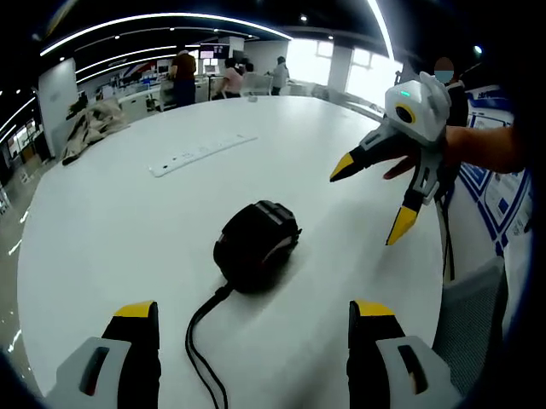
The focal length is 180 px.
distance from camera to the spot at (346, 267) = 22 centimeters.
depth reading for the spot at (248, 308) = 17 centimeters.
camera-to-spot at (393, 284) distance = 20 centimeters.
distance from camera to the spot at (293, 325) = 16 centimeters.
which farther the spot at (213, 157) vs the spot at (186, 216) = The spot at (213, 157).
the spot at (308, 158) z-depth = 42 centimeters.
